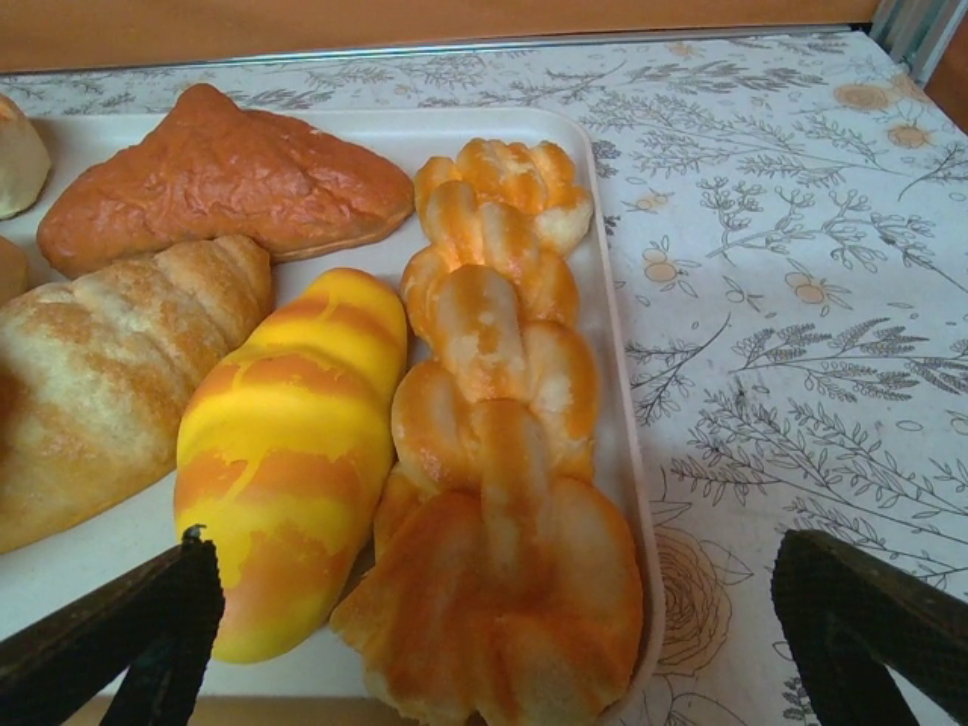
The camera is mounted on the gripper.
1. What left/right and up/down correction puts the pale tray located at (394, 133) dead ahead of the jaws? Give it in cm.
left: 5.0 centimeters, then up: 4.4 centimeters
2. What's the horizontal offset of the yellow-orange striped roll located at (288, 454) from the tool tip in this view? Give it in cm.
left: 5.2 centimeters
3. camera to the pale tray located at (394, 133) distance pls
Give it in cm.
29.7 centimeters
